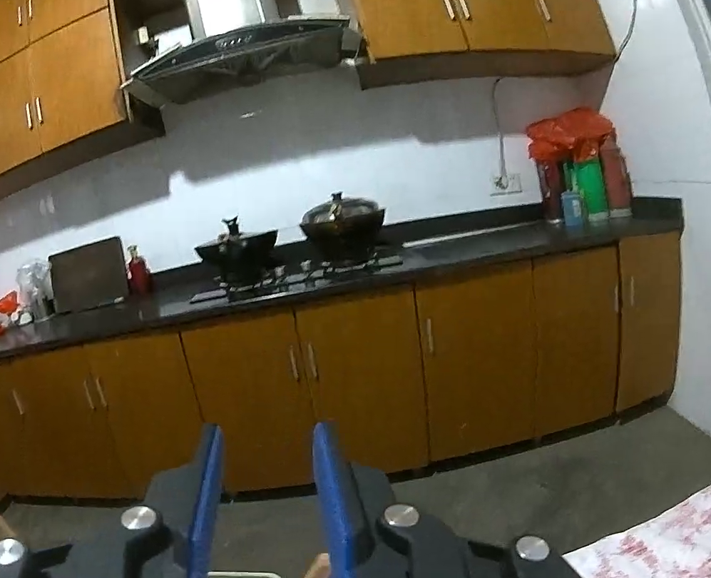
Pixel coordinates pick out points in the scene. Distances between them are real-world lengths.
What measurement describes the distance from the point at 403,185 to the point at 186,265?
1024 mm

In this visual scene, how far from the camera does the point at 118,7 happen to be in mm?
1351

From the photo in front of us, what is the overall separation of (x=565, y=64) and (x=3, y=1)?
8.411 feet

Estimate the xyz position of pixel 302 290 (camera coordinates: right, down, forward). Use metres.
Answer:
(-0.162, 0.005, 1.343)

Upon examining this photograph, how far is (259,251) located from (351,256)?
32.8 cm

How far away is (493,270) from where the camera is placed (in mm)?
1382

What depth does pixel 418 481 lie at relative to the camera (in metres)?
1.499

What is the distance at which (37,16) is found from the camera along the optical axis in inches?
48.99

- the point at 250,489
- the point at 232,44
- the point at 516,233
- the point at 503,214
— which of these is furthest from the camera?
the point at 503,214

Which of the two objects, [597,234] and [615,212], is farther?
[615,212]

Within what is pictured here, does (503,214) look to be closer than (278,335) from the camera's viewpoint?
No

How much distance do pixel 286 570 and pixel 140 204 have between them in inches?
64.25

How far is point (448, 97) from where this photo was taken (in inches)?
72.23

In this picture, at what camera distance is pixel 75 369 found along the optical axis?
1.323 m

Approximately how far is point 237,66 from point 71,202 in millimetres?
1056

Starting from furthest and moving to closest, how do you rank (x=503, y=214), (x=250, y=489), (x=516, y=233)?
(x=503, y=214), (x=516, y=233), (x=250, y=489)

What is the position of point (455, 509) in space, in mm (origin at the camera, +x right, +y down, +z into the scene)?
(361, 712, 1306)

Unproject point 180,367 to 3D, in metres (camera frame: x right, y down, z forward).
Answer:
(-0.577, 0.257, 1.353)

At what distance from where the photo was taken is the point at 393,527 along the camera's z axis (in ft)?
0.243

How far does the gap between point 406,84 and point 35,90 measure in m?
1.592

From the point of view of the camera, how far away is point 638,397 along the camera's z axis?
1.522 meters

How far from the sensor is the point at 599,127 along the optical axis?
1.676 meters
